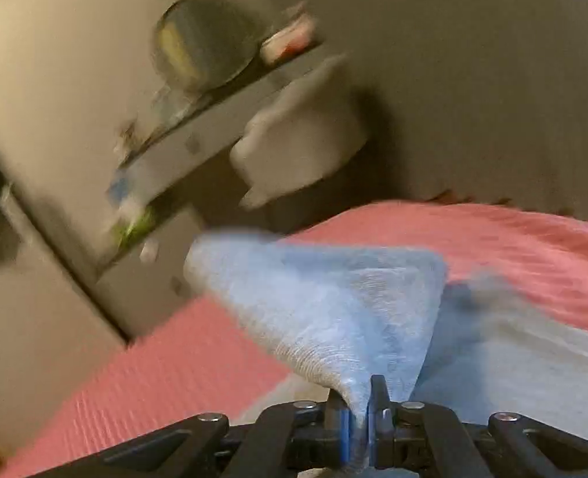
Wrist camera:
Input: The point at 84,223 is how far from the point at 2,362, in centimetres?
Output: Around 81.3 cm, point to point.
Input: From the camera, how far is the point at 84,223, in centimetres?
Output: I'd estimate 172.1 cm.
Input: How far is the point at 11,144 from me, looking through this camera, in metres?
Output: About 1.577 m.
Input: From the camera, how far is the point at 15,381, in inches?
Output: Its depth is about 66.8 in.
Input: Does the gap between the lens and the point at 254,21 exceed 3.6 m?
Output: no
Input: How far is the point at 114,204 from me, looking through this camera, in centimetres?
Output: It's about 174.4 cm away.
